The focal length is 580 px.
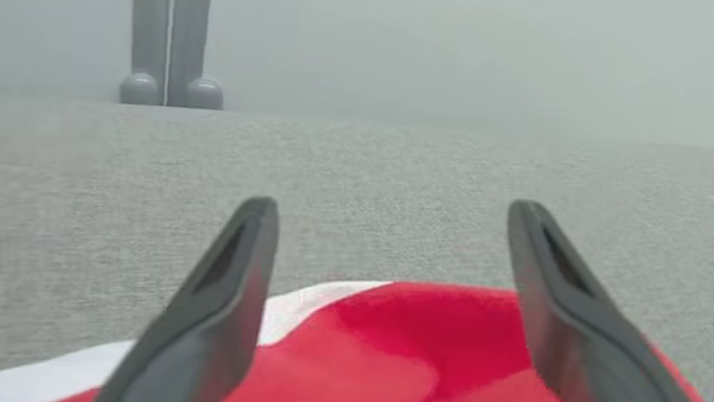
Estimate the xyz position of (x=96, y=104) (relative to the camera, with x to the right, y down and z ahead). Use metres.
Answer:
(-0.147, -0.054, 0.327)

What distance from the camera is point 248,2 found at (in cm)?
60.8

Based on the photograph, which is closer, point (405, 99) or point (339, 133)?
point (339, 133)

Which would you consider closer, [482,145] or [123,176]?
[123,176]

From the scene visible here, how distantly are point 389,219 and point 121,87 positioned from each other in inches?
17.81

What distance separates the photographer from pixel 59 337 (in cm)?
19.6

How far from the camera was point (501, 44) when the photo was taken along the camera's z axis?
72.0cm

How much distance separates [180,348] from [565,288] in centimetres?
5.4

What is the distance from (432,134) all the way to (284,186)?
14.6 cm

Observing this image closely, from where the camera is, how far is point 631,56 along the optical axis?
0.789 m

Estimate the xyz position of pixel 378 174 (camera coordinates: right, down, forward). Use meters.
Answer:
(0.013, -0.015, 0.330)

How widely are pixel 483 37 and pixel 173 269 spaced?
22.69 inches

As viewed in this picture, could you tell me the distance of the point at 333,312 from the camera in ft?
0.645

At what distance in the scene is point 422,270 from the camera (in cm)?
26.6

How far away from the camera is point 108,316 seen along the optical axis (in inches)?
8.15

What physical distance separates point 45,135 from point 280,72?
0.403 meters

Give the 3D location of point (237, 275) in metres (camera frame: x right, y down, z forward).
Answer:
(-0.018, 0.011, 0.087)

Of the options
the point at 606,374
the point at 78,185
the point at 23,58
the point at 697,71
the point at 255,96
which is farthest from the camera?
the point at 697,71

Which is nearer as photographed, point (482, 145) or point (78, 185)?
point (78, 185)

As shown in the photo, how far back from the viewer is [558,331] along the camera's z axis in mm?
81

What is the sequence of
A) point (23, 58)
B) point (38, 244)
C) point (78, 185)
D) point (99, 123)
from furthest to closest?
point (23, 58) > point (99, 123) > point (78, 185) > point (38, 244)

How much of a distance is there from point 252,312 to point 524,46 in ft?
2.350

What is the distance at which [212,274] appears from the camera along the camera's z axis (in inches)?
3.47
